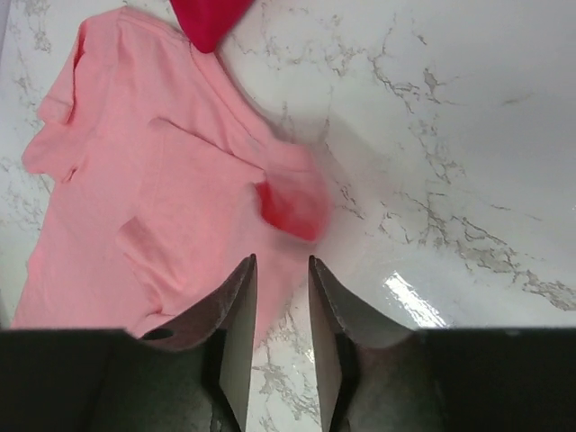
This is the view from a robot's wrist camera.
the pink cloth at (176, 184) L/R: left
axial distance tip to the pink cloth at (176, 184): 13.8 centimeters
